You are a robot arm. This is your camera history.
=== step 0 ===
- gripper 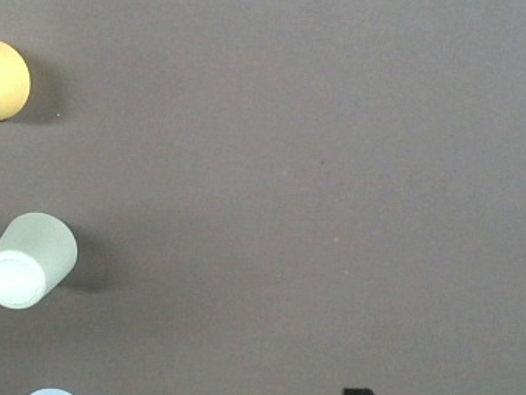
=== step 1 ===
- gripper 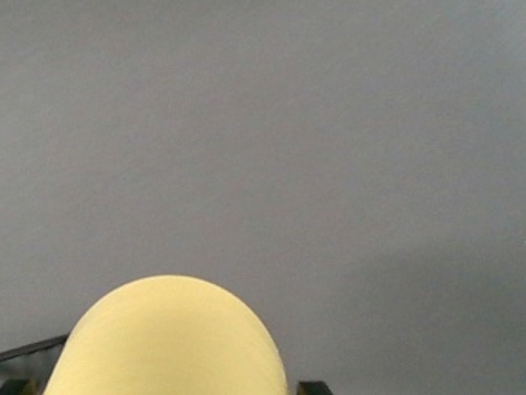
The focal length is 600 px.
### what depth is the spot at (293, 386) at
roughly 33.0 centimeters

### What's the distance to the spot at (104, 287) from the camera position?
roughly 33.1 centimeters

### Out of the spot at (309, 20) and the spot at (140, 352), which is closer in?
the spot at (140, 352)

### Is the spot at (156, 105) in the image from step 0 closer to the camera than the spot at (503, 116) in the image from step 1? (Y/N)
N

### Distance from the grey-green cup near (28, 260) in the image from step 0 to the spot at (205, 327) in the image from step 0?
roughly 21.2 centimeters

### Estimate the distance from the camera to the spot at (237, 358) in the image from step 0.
roughly 63.1 centimeters

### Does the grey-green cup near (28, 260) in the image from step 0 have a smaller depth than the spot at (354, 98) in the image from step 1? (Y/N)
N

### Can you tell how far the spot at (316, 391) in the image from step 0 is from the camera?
roughly 65.0 centimeters

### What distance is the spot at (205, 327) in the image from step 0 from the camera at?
roughly 61.9 centimeters

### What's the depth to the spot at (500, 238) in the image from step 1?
roughly 32.3 centimeters

